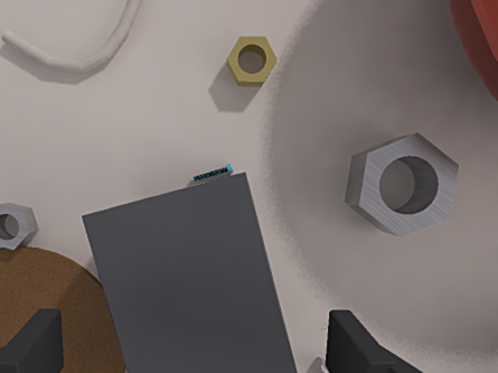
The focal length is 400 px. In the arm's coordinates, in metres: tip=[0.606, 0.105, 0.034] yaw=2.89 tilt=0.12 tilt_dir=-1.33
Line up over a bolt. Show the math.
Bolt: at (214, 173)
Going straight down, the gripper lands at: (202, 297)
Error right in the image ~ 0.005 m
Error up in the image ~ 0.060 m
Image right, in the arm's axes = (cos(yaw), sin(yaw)) = (cos(2.89), sin(2.89)) = (-0.969, 0.249)
Image up, in the arm's axes = (-sin(yaw), cos(yaw)) = (-0.249, -0.969)
Move = error right * image right + error up * image up = 0.005 * (-0.969, 0.249) + 0.060 * (-0.249, -0.969) = (-0.020, -0.057) m
New position = tip + move = (0.606, 0.105) + (-0.020, -0.057) = (0.586, 0.048) m
Length of the move = sqrt((-0.020)**2 + (-0.057)**2) = 0.060 m
Lined up already (within 0.02 m)? 0.060 >= 0.02, so no
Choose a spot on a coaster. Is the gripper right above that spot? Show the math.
Coaster: at (3, 305)
Going straight down, the gripper lands at: (202, 297)
Error right in the image ~ -0.096 m
Error up in the image ~ -0.005 m
Image right, in the arm's axes = (cos(yaw), sin(yaw)) = (cos(2.89), sin(2.89)) = (-0.969, 0.249)
Image up, in the arm's axes = (-sin(yaw), cos(yaw)) = (-0.249, -0.969)
Move = error right * image right + error up * image up = -0.096 * (-0.969, 0.249) + (-0.005) * (-0.249, -0.969) = (0.094, -0.019) m
New position = tip + move = (0.606, 0.105) + (0.094, -0.019) = (0.700, 0.086) m
Length of the move = sqrt(0.094**2 + (-0.019)**2) = 0.096 m
Lined up (within 0.02 m)? 0.096 >= 0.02, so no
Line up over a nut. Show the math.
Nut: at (0, 230)
Going straight down, the gripper lands at: (202, 297)
Error right in the image ~ -0.096 m
Error up in the image ~ 0.032 m
Image right, in the arm's axes = (cos(yaw), sin(yaw)) = (cos(2.89), sin(2.89)) = (-0.969, 0.249)
Image up, in the arm's axes = (-sin(yaw), cos(yaw)) = (-0.249, -0.969)
Move = error right * image right + error up * image up = -0.096 * (-0.969, 0.249) + 0.032 * (-0.249, -0.969) = (0.085, -0.055) m
New position = tip + move = (0.606, 0.105) + (0.085, -0.055) = (0.691, 0.050) m
Length of the move = sqrt(0.085**2 + (-0.055)**2) = 0.101 m
Lined up already (within 0.02 m)? 0.101 >= 0.02, so no
